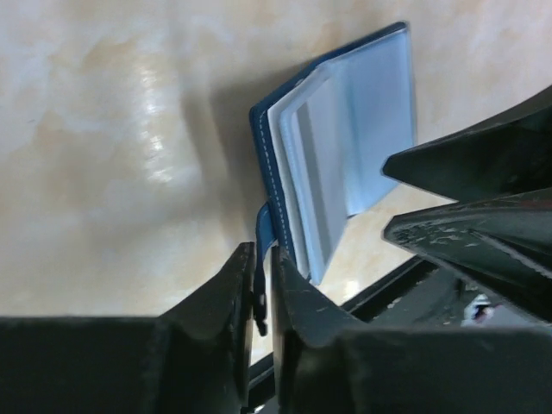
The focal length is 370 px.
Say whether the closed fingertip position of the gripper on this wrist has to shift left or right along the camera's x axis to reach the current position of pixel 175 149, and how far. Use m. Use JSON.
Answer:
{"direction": "left", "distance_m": 0.036}

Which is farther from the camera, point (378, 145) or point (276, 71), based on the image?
point (378, 145)

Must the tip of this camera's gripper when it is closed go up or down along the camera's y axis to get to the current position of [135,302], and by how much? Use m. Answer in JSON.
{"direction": "down", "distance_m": 0.023}

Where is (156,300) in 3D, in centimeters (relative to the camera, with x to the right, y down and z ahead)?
(-5.5, 4.3, 16.8)

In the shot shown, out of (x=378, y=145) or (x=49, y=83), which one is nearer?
(x=49, y=83)

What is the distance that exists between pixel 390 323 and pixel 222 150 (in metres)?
0.244

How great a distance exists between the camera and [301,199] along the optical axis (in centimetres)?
17.3

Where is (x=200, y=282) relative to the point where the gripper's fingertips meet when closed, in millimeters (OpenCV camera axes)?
(-31, 18, 34)

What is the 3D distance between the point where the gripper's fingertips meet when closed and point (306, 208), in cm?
4.0

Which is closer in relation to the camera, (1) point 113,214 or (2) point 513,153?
(1) point 113,214

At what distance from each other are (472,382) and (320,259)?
16.5cm

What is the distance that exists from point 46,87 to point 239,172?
0.288ft

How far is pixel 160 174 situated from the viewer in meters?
0.154

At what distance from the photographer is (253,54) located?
0.169 meters

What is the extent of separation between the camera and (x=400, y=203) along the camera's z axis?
0.294 m

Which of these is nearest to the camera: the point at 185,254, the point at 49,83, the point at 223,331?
the point at 223,331

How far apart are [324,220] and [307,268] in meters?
0.028

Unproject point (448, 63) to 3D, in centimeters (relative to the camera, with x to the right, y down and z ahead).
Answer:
(13.0, -10.8, 28.5)

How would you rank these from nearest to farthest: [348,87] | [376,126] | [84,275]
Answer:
[84,275] → [348,87] → [376,126]

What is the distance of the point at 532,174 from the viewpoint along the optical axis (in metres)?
0.196

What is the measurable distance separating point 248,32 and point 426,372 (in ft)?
0.534

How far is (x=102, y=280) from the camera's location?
5.85 inches

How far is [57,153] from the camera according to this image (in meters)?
0.126

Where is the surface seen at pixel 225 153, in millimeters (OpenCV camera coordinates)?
(-24, -25, 172)

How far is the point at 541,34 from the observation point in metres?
0.397

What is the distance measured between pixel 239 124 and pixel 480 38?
250mm

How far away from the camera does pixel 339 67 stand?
197 millimetres
